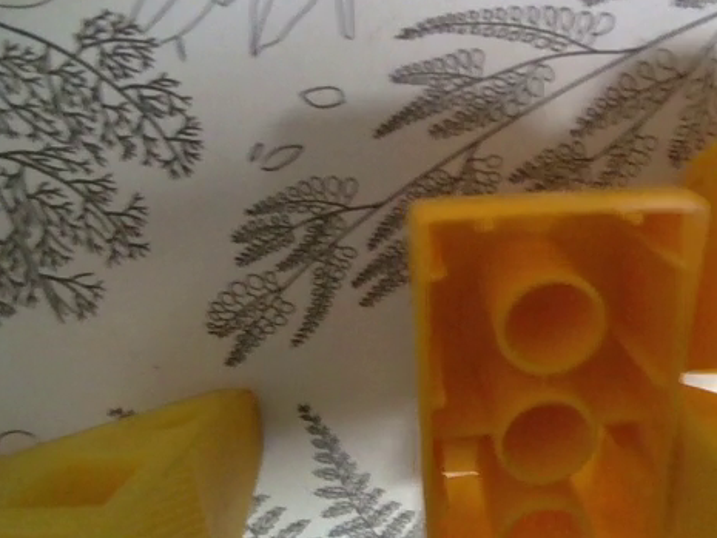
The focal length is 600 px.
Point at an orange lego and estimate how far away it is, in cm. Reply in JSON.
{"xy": [555, 298], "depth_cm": 7.6}
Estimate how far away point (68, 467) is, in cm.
7.0
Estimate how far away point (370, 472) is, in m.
0.098
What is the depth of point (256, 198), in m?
0.085
